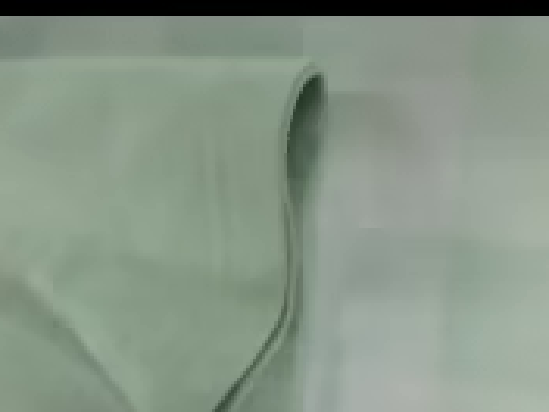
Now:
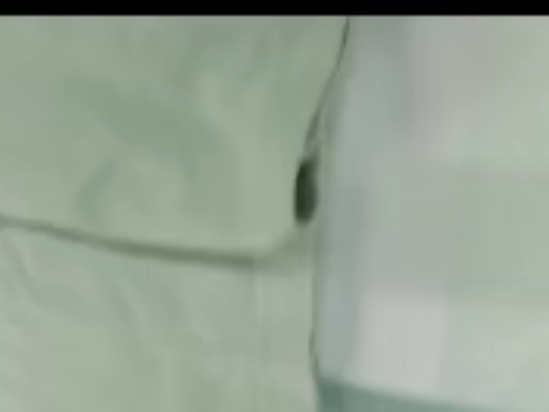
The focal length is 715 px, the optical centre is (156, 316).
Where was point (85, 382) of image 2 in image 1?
out of view
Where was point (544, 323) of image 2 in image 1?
out of view
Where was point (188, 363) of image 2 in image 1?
out of view
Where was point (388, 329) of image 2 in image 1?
out of view
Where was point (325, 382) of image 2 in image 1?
out of view
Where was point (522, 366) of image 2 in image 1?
out of view
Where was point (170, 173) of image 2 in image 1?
out of view
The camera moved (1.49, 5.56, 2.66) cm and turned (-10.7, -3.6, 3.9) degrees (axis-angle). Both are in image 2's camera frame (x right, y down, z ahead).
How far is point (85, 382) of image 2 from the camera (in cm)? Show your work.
Match in image 1: out of view, so can't triangulate
Depth by eye ≈ 32.3 cm
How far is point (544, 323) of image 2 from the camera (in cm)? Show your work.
Match in image 1: out of view, so can't triangulate
Depth by eye ≈ 20.8 cm
